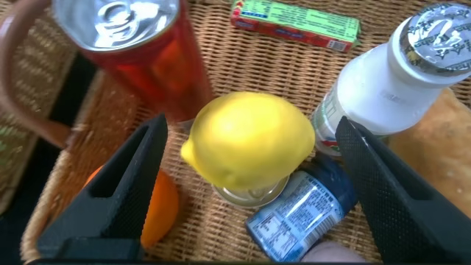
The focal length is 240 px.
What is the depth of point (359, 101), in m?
0.13
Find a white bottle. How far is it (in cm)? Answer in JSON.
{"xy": [391, 82], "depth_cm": 11.0}
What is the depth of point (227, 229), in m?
0.22
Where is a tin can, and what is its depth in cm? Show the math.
Position in the image: (254, 198)
Edges: (222, 198), (283, 190)
Size in the image = √((283 − 222)² + (198 − 190)²) = 62 px
True size ≈ 4.9 cm
Depth = focal length × true size / size in the image = 240 × 4.9 / 62 = 19.0 cm
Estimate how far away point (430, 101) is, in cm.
11.6
